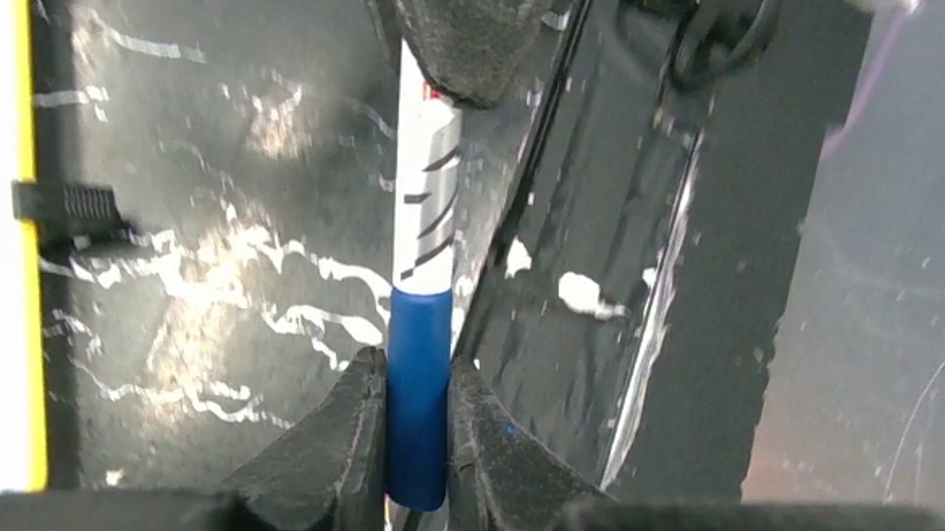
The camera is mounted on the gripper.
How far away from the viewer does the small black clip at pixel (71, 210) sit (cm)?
Depth: 22.3 centimetres.
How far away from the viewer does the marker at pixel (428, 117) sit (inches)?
Its depth is about 4.7 inches.
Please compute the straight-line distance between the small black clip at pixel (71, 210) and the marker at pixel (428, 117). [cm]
Around 15.4 centimetres.
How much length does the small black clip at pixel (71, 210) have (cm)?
My estimate is 3.2 centimetres.
